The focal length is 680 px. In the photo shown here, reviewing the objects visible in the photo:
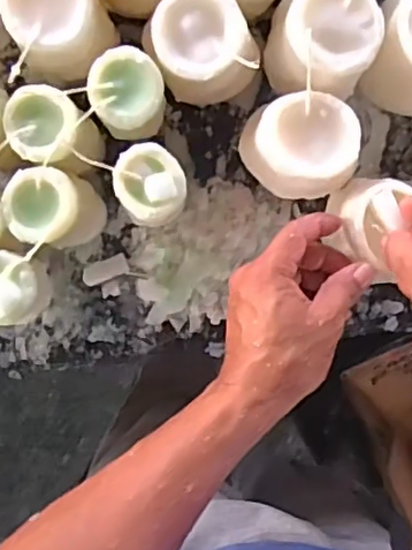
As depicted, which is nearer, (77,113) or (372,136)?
(77,113)

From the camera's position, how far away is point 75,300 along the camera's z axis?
22.22 inches

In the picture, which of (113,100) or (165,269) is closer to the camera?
(113,100)

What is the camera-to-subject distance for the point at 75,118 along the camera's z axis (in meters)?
0.458

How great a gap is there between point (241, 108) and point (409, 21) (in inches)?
6.01

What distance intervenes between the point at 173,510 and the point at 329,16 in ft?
1.071

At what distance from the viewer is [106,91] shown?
45.7 centimetres

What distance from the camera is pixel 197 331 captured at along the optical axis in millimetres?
570

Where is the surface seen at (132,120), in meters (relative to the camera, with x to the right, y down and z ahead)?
(-0.049, -0.103, 0.459)

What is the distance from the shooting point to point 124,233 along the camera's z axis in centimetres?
56.4

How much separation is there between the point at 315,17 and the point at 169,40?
97 mm

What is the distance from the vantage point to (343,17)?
45.4 cm

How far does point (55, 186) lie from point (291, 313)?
0.578 feet

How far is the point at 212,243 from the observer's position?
1.806 feet

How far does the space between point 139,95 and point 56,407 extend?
0.899 meters

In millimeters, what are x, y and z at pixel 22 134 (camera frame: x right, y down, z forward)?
(-123, -94, 457)

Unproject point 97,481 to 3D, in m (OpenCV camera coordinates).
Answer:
(-0.062, 0.118, 0.387)

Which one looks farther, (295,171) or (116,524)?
(295,171)

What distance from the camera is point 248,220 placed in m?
0.555

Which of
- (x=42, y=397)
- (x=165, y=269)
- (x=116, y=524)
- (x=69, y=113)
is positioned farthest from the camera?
(x=42, y=397)

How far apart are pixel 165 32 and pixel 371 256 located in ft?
0.672

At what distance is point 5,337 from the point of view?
1.840 feet

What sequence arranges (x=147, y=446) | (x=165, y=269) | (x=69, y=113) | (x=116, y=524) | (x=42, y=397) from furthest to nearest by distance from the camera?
(x=42, y=397), (x=165, y=269), (x=69, y=113), (x=147, y=446), (x=116, y=524)
